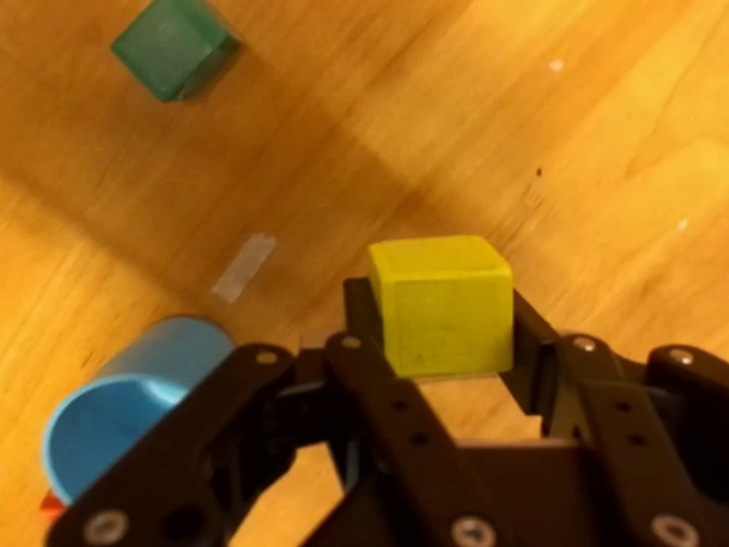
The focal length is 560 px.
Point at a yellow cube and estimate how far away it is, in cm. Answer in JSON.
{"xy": [446, 324], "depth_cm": 14.6}
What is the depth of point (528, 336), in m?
0.137
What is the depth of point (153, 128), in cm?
24.7
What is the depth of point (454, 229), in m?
0.264
